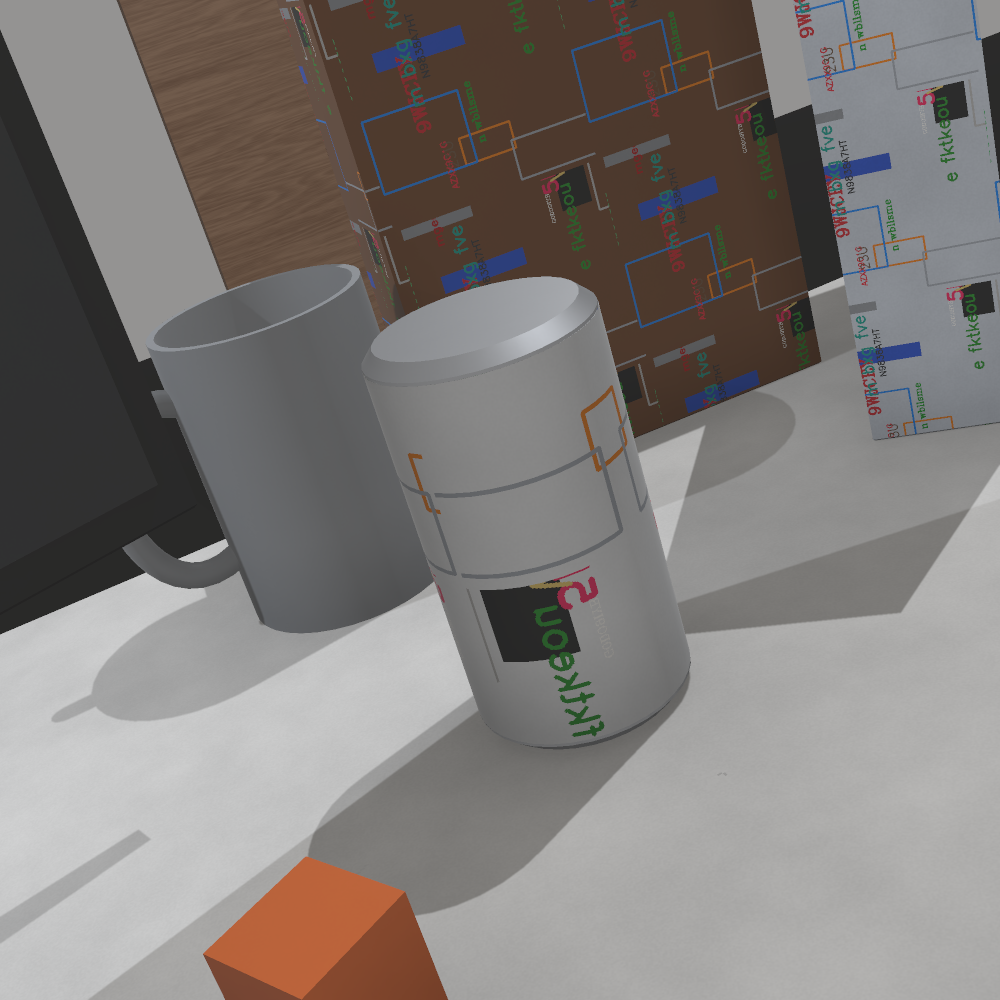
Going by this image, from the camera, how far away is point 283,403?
456mm

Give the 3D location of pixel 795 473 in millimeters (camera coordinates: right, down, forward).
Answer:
(110, -10, 500)

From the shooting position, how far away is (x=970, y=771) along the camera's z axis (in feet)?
1.081

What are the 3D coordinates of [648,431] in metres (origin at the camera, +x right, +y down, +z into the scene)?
(0.063, -0.029, 0.572)

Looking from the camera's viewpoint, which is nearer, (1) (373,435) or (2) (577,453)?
(2) (577,453)

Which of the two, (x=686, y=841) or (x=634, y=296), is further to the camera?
(x=634, y=296)

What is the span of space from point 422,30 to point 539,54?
0.152 ft

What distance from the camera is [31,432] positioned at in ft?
1.174

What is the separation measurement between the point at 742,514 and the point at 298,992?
261 millimetres

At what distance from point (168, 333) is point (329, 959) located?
278mm

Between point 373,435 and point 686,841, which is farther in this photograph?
point 373,435

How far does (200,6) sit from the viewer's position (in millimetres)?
2148

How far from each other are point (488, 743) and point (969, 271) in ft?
0.772

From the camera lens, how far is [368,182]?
50.1 cm

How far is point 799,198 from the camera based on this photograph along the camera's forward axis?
4.296 metres

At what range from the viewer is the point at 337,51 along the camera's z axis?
0.483m

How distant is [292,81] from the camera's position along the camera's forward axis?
2.235m

